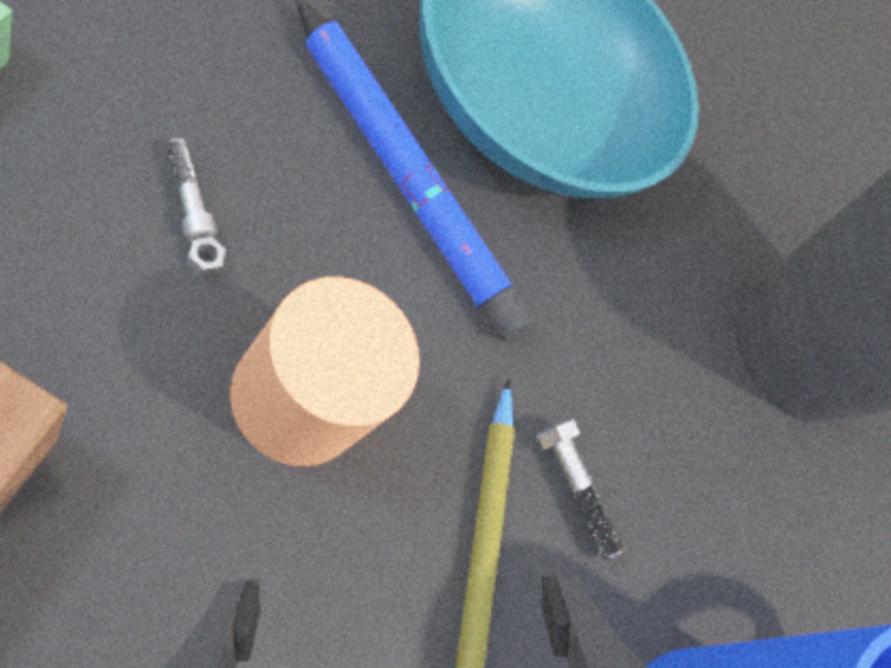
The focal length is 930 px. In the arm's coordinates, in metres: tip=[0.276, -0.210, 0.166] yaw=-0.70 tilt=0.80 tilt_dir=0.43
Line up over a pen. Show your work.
Pen: at (475, 630)
Spot straight below the gripper: (262, 638)
Error right in the image ≈ 0.059 m
Error up in the image ≈ 0.003 m
Image right, in the arm's axes = (cos(yaw), sin(yaw)) = (cos(-0.70), sin(-0.70)) = (0.765, -0.644)
Image up, in the arm's axes = (-sin(yaw), cos(yaw)) = (0.644, 0.765)
Move = error right × image right + error up × image up = 0.059 × (0.765, -0.644) + 0.003 × (0.644, 0.765) = (0.047, -0.036) m
Goal = tip + move = (0.276, -0.210) + (0.047, -0.036) = (0.323, -0.246) m
Distance to move = √(0.047² + (-0.036)²) = 0.059 m
Lined up to begin with (within 0.02 m)? 0.059 ≥ 0.02, so no
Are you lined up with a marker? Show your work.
Marker: at (413, 173)
Spot straight below the gripper: (262, 638)
Error right in the image ≈ 0.042 m
Error up in the image ≈ 0.147 m
Image right, in the arm's axes = (cos(yaw), sin(yaw)) = (cos(-0.70), sin(-0.70)) = (0.765, -0.644)
Image up, in the arm's axes = (-sin(yaw), cos(yaw)) = (0.644, 0.765)
Move = error right × image right + error up × image up = 0.042 × (0.765, -0.644) + 0.147 × (0.644, 0.765) = (0.127, 0.085) m
Goal = tip + move = (0.276, -0.210) + (0.127, 0.085) = (0.403, -0.125) m
Distance to move = √(0.127² + 0.085²) = 0.153 m
Lined up (within 0.02 m)? 0.153 ≥ 0.02, so no
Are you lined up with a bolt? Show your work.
Bolt: at (579, 483)
Spot straight below the gripper: (262, 638)
Error right in the image ≈ 0.097 m
Error up in the image ≈ 0.048 m
Image right, in the arm's axes = (cos(yaw), sin(yaw)) = (cos(-0.70), sin(-0.70)) = (0.765, -0.644)
Image up, in the arm's axes = (-sin(yaw), cos(yaw)) = (0.644, 0.765)
Move = error right × image right + error up × image up = 0.097 × (0.765, -0.644) + 0.048 × (0.644, 0.765) = (0.105, -0.026) m
Goal = tip + move = (0.276, -0.210) + (0.105, -0.026) = (0.381, -0.236) m
Distance to move = √(0.105² + (-0.026)²) = 0.108 m
Lined up (within 0.02 m)? 0.108 ≥ 0.02, so no
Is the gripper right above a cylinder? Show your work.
Cylinder: at (324, 371)
Spot straight below the gripper: (262, 638)
Error right in the image ≈ 0.002 m
Error up in the image ≈ 0.061 m
Image right, in the arm's axes = (cos(yaw), sin(yaw)) = (cos(-0.70), sin(-0.70)) = (0.765, -0.644)
Image up, in the arm's axes = (-sin(yaw), cos(yaw)) = (0.644, 0.765)
Move = error right × image right + error up × image up = 0.002 × (0.765, -0.644) + 0.061 × (0.644, 0.765) = (0.041, 0.045) m
Goal = tip + move = (0.276, -0.210) + (0.041, 0.045) = (0.317, -0.165) m
Distance to move = √(0.041² + 0.045²) = 0.061 m
Lined up (within 0.02 m)? 0.061 ≥ 0.02, so no
